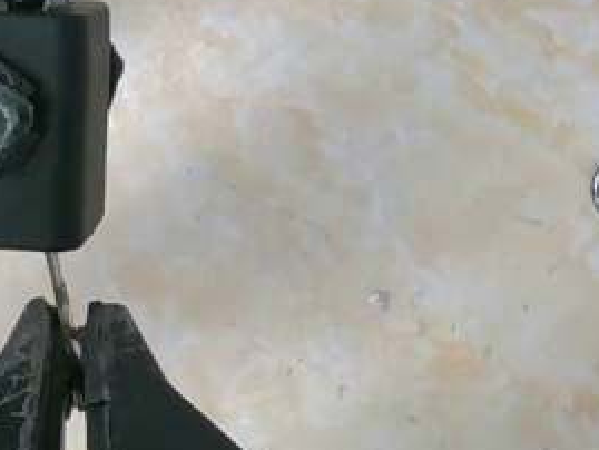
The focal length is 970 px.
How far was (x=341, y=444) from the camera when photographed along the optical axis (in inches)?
15.64

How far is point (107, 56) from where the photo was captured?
126 mm

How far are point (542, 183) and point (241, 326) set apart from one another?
0.132 m

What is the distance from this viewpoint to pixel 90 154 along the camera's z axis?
121 mm

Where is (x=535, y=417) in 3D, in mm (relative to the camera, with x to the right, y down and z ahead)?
(86, 72, 388)

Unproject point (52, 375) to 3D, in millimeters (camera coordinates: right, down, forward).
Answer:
(-28, 17, 108)

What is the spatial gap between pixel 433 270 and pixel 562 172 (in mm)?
62

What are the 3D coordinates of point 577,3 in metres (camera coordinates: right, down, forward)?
(0.108, -0.088, 0.406)

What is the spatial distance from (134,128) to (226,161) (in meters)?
0.046

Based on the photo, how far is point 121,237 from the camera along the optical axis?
1.394 ft

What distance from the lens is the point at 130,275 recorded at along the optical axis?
422mm

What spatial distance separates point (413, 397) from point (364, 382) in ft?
0.064

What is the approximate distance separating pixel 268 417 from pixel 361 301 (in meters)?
0.061

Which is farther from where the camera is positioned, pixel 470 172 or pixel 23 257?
pixel 23 257

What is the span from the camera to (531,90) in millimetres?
404

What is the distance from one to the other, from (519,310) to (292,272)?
3.49 inches

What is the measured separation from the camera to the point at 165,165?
42.6 centimetres

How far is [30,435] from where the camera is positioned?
89 millimetres

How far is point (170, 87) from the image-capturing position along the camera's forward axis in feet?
1.411
